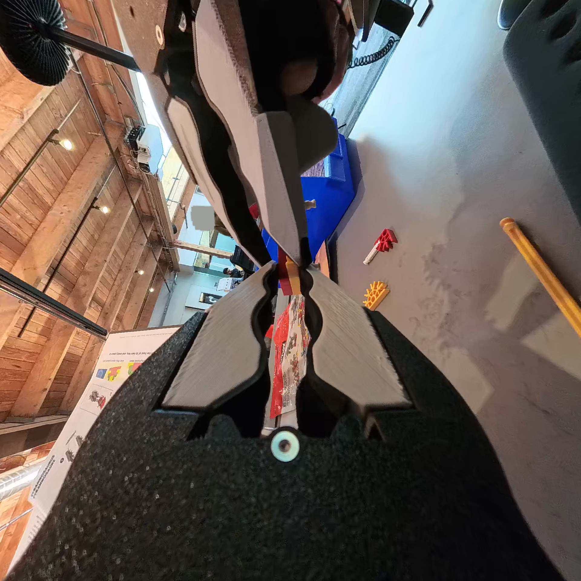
The estimated depth of the surface at (16, 329) from the camera is 313.6cm.
The surface at (66, 394) has a depth from the camera of 422.8cm.
The depth of the surface at (565, 128) is 10.8cm.
The camera is separated from the surface at (251, 434) by 43.6cm.
